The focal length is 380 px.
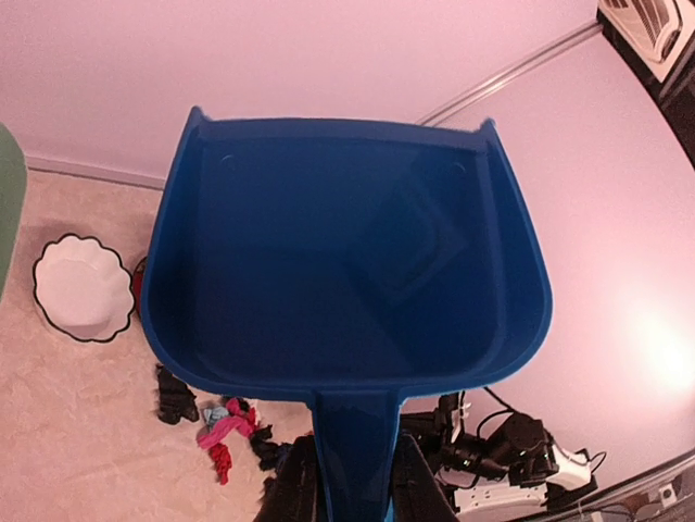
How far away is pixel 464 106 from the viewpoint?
84.2 cm

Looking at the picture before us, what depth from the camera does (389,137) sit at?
14.0 cm

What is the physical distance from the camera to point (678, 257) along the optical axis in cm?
62.0

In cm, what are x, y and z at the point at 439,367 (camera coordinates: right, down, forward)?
(2.7, 3.1, 10.9)

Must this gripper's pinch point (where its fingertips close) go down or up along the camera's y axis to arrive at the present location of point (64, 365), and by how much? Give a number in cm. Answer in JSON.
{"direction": "down", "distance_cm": 7.0}

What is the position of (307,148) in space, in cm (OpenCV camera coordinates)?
(-1.5, -4.2, 13.7)

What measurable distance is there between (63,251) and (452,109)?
837mm

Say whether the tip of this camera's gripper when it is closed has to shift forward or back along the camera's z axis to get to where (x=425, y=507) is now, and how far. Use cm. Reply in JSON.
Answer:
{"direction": "back", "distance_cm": 3.5}

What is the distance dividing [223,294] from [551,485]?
68.6 centimetres

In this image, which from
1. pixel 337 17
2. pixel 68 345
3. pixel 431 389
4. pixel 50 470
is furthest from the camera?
pixel 337 17

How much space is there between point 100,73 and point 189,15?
5.26 inches

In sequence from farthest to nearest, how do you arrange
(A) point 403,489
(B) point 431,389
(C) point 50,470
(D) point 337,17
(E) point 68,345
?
(D) point 337,17 → (E) point 68,345 → (C) point 50,470 → (B) point 431,389 → (A) point 403,489

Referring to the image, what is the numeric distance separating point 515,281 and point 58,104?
542 millimetres

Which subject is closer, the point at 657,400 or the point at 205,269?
the point at 205,269

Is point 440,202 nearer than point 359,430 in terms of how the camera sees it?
No

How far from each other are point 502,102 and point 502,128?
0.07 m

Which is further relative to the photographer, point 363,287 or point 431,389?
point 363,287

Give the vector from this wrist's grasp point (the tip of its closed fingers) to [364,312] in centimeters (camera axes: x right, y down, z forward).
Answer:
(0.4, -3.5, 2.3)

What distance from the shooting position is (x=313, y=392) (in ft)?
0.27

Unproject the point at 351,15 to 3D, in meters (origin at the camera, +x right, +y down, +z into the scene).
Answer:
(0.004, -0.357, 0.481)

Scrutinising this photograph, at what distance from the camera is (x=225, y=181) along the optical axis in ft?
0.43

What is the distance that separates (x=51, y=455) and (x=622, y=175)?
1.08 metres

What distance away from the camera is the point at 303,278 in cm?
12.0

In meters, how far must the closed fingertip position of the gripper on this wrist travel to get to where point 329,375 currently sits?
0.02

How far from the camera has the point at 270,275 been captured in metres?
0.12

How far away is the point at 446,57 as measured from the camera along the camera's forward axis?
2.194 feet

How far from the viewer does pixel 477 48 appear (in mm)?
667
